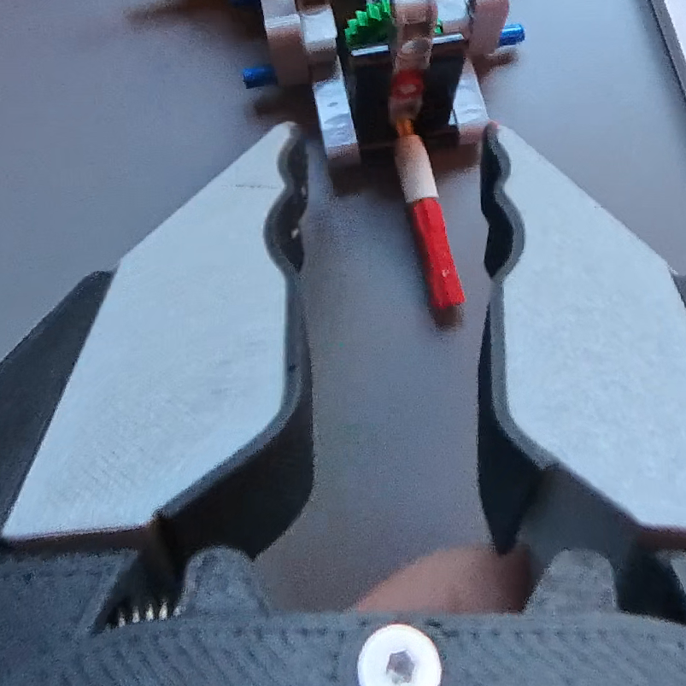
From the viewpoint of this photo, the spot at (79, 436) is 3.0 in away.
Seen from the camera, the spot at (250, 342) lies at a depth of 3.4 in.
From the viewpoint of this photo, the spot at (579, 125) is 6.4 in away.
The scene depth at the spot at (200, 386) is 3.2 in.
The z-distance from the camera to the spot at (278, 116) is 6.6 in.
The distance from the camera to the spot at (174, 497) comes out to 2.8 in.
